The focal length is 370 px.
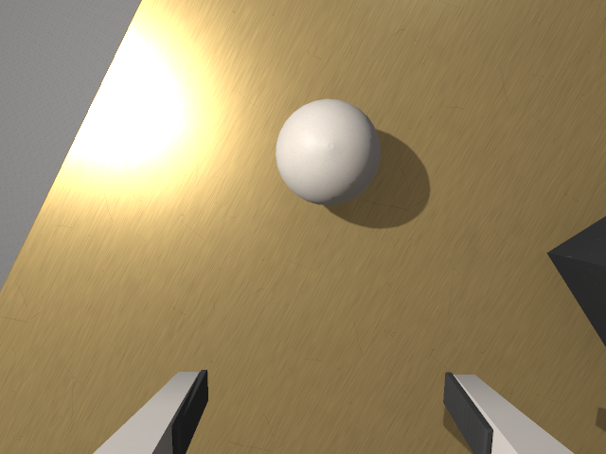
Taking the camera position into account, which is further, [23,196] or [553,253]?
[23,196]

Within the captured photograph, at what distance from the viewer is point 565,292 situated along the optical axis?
0.234m

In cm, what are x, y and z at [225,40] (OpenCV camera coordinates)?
(-4.7, -11.5, 22.7)

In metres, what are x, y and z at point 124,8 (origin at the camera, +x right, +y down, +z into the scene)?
(-0.472, -0.578, 0.979)

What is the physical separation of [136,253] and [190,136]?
8.2 cm

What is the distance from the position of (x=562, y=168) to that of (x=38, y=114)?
120.2 centimetres

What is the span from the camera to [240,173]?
232 millimetres

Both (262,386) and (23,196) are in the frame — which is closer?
(262,386)

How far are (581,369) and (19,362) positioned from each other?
36.6 centimetres

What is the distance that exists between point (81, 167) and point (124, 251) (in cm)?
5.9

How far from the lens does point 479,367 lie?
0.238 m

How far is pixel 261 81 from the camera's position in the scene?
0.228m

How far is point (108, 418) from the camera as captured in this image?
24.6 cm

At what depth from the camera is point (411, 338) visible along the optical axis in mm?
238

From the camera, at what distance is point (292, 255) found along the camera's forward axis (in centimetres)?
23.5

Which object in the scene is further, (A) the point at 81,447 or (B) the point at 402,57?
(A) the point at 81,447

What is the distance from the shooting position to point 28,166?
3.327ft
